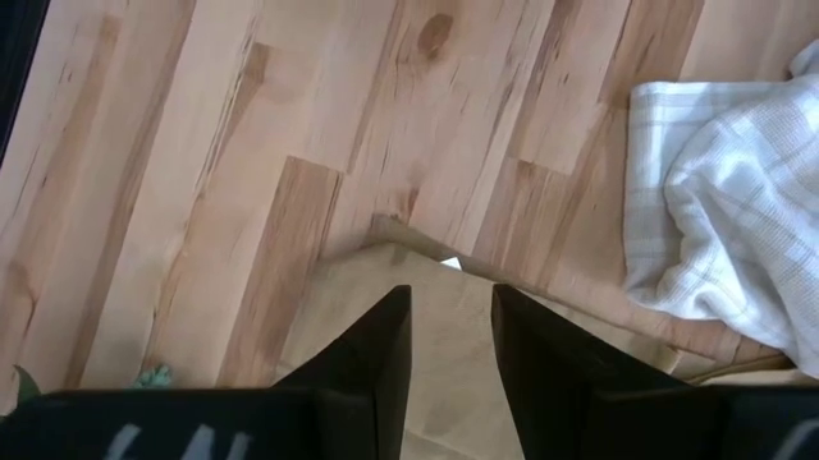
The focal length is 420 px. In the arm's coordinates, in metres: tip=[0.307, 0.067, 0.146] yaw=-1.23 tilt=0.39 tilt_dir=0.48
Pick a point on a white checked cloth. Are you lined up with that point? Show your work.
White checked cloth: pixel (751, 132)
Spot straight below the gripper: (448, 266)
Error right in the picture ≈ 0.175 m
Error up in the picture ≈ 0.079 m
Picture right, in the arm's axes = (cos(yaw), sin(yaw)) = (cos(-1.23), sin(-1.23)) = (0.334, -0.942)
Picture up, in the arm's axes = (-sin(yaw), cos(yaw)) = (0.942, 0.334)
Move = error right · picture right + error up · picture up = 0.175 · (0.334, -0.942) + 0.079 · (0.942, 0.334) = (0.133, -0.138) m
Target = tip + move = (0.307, 0.067) + (0.133, -0.138) = (0.440, -0.071) m
Distance to move = √(0.133² + (-0.138)²) = 0.192 m
Lined up (within 0.02 m)? 0.192 ≥ 0.02, so no
